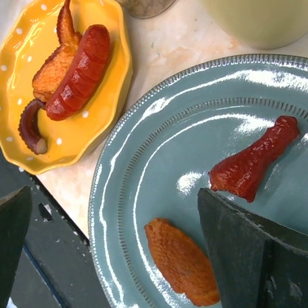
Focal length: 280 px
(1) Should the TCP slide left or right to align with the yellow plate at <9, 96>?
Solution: Left.
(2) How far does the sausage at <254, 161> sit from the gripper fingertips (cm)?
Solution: 8.8cm.
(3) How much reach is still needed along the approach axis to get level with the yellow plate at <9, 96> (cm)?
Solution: 19.0cm.
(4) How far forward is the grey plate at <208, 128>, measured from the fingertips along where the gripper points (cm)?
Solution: 6.3cm.
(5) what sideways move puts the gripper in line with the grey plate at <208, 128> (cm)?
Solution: 6.7cm to the right.
